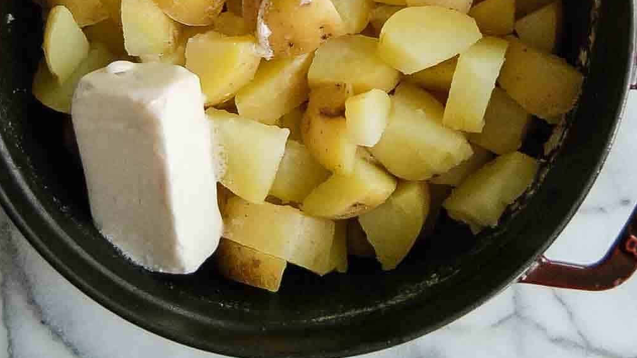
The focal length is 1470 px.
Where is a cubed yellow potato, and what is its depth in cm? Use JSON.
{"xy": [280, 232], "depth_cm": 56.8}
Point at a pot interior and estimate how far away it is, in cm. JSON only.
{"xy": [16, 23], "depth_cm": 59.0}
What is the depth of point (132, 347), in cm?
62.4
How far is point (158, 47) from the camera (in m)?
0.570
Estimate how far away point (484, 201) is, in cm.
57.3
